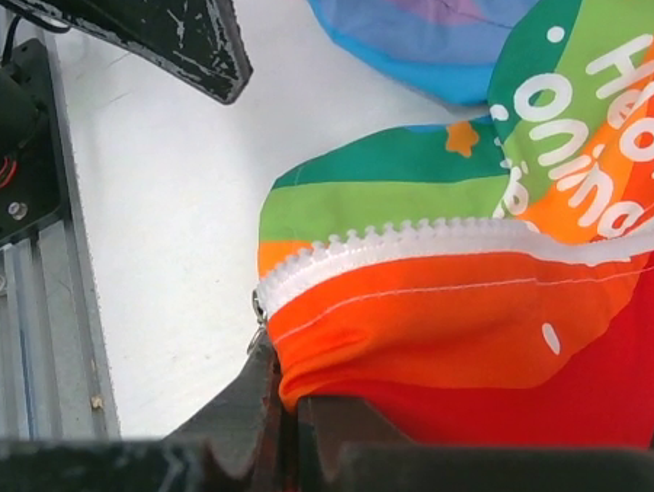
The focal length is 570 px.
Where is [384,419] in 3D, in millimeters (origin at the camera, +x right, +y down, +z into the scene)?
(9, 27, 87)

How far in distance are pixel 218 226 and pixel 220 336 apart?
7.3 cm

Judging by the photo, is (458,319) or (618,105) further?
(618,105)

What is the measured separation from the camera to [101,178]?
15.90 inches

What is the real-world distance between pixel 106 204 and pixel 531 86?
0.28m

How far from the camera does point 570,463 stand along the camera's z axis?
0.112ft

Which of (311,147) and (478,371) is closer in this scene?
(478,371)

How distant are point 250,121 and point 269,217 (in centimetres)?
9.8

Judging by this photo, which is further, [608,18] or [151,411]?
[151,411]

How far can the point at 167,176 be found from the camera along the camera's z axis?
38.4 cm

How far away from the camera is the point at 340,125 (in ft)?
1.18

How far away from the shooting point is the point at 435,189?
0.29 m

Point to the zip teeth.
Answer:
(384, 240)

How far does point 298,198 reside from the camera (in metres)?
0.31

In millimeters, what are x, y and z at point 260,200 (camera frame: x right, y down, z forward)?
(-41, -28, 353)

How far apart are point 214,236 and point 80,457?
1.065ft

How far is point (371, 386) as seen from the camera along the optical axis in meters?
0.10

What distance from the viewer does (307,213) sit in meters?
0.31
